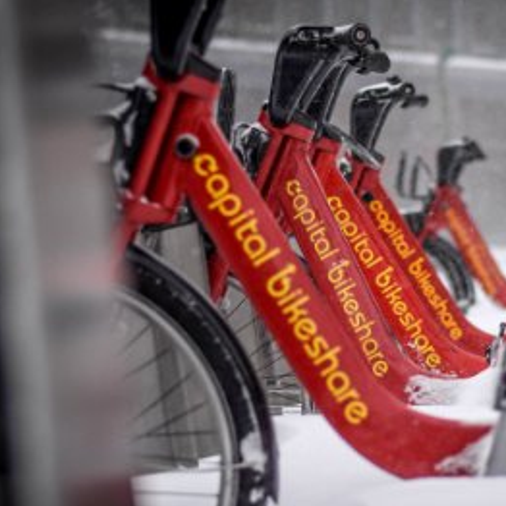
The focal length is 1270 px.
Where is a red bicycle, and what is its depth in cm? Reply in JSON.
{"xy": [456, 226], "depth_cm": 487.8}
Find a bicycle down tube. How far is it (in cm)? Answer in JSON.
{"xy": [279, 284], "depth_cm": 181.5}
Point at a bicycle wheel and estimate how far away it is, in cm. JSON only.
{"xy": [263, 354], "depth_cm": 270.8}
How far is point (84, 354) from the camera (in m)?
1.235
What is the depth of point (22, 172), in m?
1.202
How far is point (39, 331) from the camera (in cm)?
121.1
